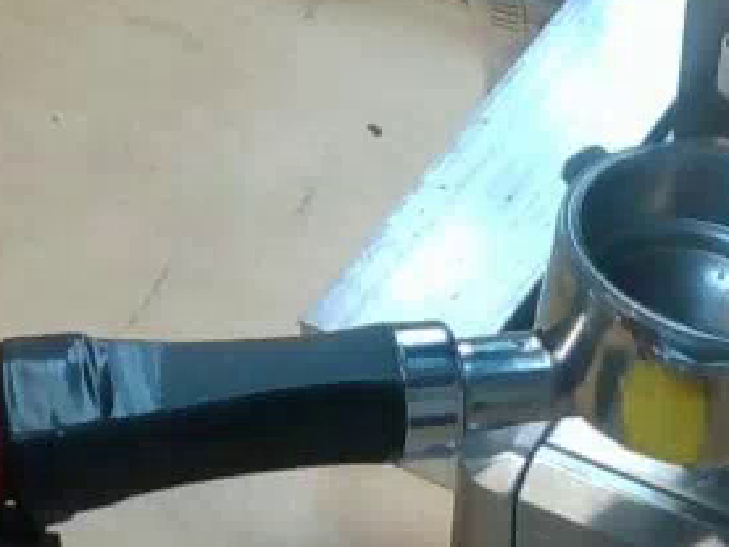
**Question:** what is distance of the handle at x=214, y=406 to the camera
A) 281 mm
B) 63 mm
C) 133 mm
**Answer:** A)

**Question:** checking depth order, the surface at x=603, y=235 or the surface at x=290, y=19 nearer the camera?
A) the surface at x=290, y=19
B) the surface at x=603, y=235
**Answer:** B)

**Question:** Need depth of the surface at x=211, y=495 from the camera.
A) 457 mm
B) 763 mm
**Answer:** A)

